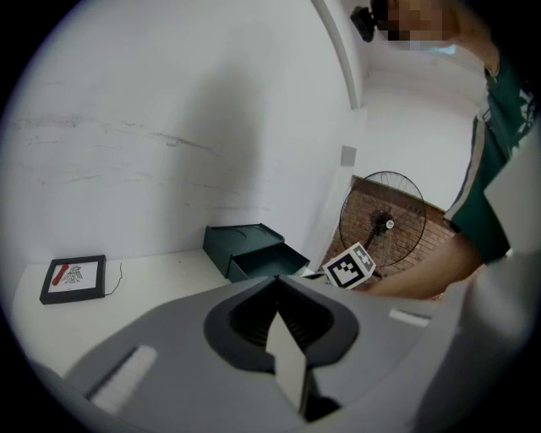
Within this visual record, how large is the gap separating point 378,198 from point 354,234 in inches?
18.77

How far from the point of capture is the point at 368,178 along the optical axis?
107.4 centimetres

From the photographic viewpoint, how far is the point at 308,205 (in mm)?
920

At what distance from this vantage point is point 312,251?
1.392 meters

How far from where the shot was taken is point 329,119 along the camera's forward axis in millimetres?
687

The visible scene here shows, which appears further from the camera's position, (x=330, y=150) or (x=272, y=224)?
(x=330, y=150)

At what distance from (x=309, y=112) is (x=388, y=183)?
1082 millimetres

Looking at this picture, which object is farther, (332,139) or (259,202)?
(332,139)

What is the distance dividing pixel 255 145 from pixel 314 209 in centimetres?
80.6

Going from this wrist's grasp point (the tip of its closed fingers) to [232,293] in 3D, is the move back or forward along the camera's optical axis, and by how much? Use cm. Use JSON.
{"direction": "back", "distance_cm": 3.8}

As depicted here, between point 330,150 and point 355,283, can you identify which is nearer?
point 355,283

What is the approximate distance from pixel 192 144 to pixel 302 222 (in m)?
0.850

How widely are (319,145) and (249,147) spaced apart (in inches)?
22.04

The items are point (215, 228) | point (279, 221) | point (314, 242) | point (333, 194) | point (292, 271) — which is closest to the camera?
point (215, 228)

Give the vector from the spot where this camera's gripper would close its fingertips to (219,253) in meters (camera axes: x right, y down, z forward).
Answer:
(-0.140, 0.042, 0.195)

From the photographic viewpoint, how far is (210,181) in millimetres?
317

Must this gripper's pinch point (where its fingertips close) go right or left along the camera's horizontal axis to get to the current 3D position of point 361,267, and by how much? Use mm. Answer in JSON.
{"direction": "right", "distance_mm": 150}

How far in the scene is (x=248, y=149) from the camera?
366 mm

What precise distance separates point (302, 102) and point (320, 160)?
42.5 centimetres

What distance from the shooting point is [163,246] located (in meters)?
0.268

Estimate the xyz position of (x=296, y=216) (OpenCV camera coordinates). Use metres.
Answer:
(0.164, 0.008, 0.822)

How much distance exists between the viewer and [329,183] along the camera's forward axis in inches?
44.52

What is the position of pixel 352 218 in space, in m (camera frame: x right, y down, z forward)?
(0.916, 0.032, 1.303)

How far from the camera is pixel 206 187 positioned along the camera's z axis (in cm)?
31.4

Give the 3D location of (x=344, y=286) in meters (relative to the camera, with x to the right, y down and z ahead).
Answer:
(0.132, 0.127, 0.194)

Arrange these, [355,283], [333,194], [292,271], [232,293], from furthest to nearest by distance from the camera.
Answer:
[333,194], [292,271], [355,283], [232,293]

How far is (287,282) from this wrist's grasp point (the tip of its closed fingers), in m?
0.020
